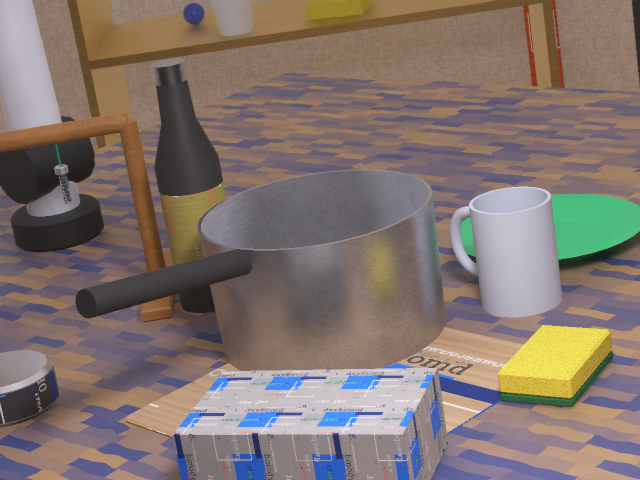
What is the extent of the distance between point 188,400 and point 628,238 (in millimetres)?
431

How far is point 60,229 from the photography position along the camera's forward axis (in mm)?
1723

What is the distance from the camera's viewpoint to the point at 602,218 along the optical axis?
1.538 m

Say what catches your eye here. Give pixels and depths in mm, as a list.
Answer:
- mug [511,250]: 1344 mm
- pot [315,286]: 1272 mm

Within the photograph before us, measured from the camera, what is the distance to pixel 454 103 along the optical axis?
2.054 metres

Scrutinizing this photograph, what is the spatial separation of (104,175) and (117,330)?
0.539 m

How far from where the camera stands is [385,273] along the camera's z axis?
1.284m

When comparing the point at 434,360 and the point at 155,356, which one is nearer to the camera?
the point at 434,360

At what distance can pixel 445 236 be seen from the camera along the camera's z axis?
1.584m

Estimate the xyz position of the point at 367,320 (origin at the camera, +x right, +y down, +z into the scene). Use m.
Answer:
(0.038, 0.064, 1.288)

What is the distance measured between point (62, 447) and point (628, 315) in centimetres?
47.3

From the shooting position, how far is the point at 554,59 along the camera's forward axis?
2.761m

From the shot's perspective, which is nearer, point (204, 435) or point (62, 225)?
point (204, 435)

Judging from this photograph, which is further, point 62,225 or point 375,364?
point 62,225

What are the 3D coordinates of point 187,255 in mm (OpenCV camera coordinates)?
(-121, 14, 1472)

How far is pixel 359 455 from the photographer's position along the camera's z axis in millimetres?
1067

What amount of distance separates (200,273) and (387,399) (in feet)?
0.684

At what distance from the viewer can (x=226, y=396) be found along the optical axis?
3.773 ft
